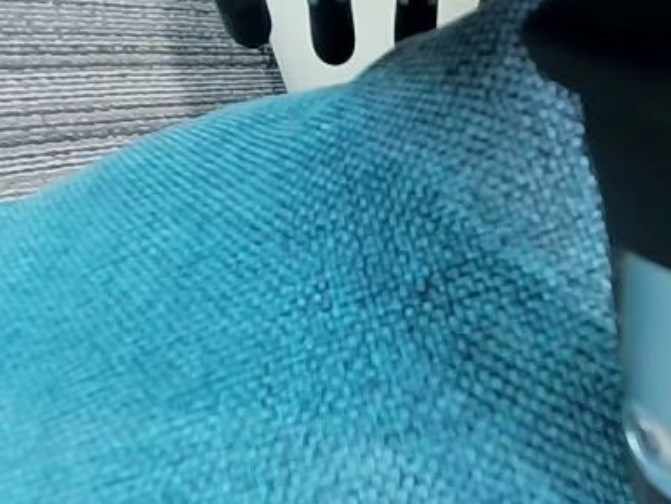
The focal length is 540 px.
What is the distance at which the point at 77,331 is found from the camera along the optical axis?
125 millimetres

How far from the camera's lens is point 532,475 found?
8.7 centimetres

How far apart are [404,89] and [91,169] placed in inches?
3.46

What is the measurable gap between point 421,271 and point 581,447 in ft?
0.127

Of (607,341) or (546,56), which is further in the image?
(607,341)

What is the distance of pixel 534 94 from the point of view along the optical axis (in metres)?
0.097

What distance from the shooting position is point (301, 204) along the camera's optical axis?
0.365 ft

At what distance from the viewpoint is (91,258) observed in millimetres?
132

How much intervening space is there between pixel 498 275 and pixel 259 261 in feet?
0.154

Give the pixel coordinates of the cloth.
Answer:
[252, 353]

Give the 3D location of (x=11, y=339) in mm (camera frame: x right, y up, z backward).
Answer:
(-73, -20, -132)

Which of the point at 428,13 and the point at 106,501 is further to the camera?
the point at 428,13

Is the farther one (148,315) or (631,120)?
(148,315)

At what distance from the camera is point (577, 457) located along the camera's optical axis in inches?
3.38

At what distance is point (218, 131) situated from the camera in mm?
131

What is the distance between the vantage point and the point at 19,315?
5.29 inches

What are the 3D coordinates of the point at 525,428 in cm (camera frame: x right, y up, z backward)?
(3.2, -2.9, -8.9)
